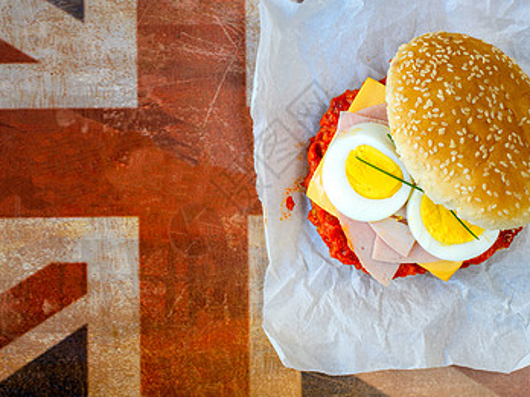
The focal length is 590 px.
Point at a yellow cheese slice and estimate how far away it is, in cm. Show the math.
Position in the image: (358, 104)
Endpoints: (316, 203), (375, 81)
Apparent span = √((375 - 316)² + (203 - 81)²) = 136 px
Physical span ≈ 7.4 cm
Depth = focal length · physical span / apparent span = 590 · 7.4 / 136 = 32.1 cm
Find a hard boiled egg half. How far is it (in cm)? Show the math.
Position in the image: (364, 174)
Endpoints: (352, 127), (376, 219)
Apparent span = √((376 - 352)² + (219 - 127)²) = 95 px
Physical span ≈ 5.0 cm
Depth = focal length · physical span / apparent span = 590 · 5.0 / 95 = 31.1 cm
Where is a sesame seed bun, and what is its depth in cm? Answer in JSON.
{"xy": [472, 130], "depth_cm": 28.1}
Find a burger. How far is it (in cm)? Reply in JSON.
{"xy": [433, 160], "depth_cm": 27.9}
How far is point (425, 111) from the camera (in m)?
0.282
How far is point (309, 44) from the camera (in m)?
0.350
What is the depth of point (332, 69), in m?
0.353
